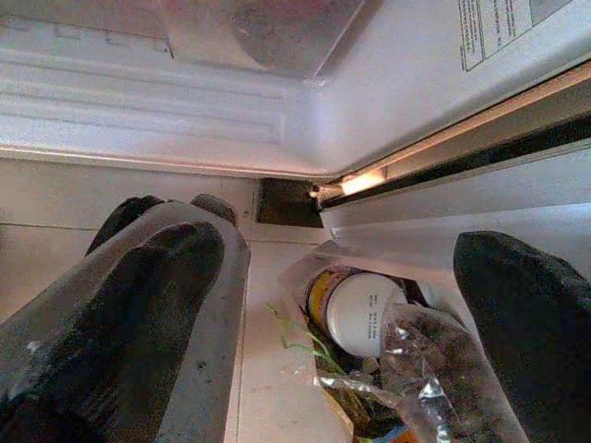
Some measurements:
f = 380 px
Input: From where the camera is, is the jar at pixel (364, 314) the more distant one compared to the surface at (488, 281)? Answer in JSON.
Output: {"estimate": true}
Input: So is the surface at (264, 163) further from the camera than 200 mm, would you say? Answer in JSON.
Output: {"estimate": true}
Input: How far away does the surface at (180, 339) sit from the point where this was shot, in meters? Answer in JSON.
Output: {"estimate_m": 0.084}
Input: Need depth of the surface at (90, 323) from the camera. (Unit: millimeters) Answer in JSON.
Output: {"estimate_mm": 59}
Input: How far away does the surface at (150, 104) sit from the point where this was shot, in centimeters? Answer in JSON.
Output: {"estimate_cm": 46.5}
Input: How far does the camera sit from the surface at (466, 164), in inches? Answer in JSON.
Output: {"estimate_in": 8.2}
